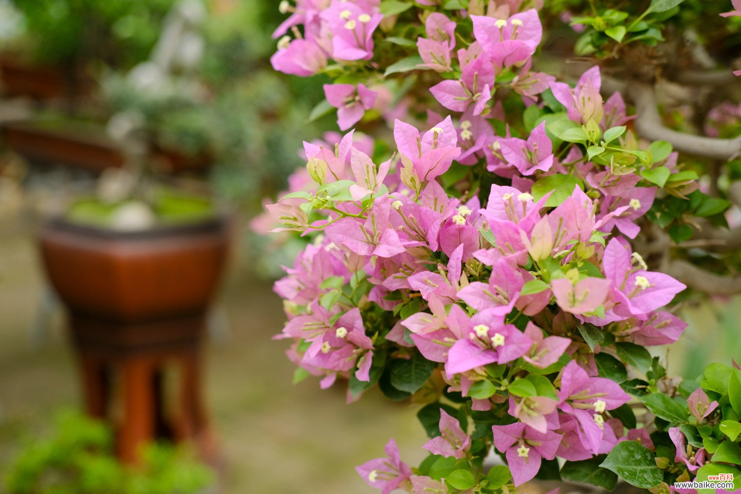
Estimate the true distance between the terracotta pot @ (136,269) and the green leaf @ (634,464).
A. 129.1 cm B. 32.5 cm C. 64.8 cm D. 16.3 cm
A. 129.1 cm
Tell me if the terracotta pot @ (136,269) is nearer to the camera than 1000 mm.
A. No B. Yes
A. No
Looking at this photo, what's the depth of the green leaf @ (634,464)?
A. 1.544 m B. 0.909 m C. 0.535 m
B. 0.909 m
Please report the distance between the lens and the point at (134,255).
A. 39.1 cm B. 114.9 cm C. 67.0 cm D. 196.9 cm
D. 196.9 cm
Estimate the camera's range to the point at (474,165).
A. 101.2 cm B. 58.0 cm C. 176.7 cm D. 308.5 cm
A. 101.2 cm
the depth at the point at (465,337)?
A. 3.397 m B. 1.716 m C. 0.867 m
C. 0.867 m
